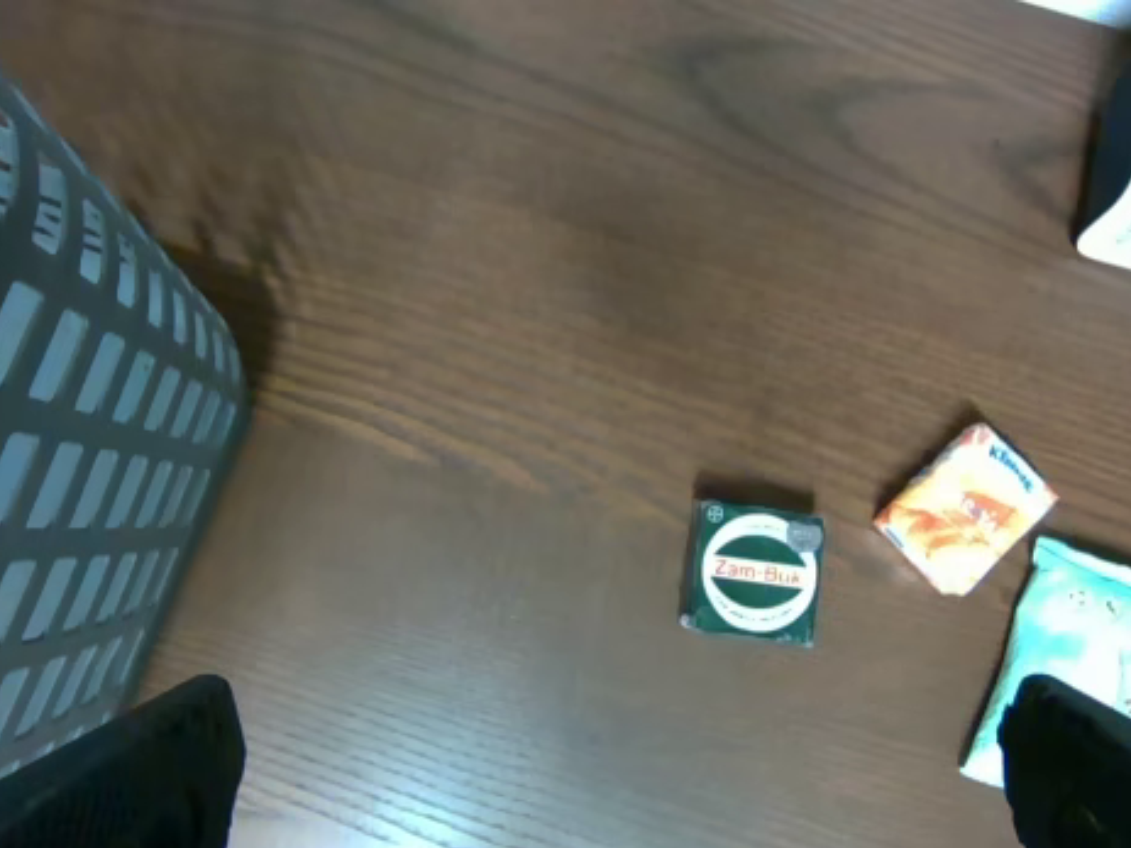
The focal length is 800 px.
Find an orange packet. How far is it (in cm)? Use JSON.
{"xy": [975, 502], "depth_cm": 39.3}
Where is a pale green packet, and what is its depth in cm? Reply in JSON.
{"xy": [1100, 614], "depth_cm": 39.0}
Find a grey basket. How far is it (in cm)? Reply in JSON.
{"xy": [35, 380], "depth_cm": 20.6}
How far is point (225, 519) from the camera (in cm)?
39.9
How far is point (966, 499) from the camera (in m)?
0.394
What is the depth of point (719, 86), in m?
0.450
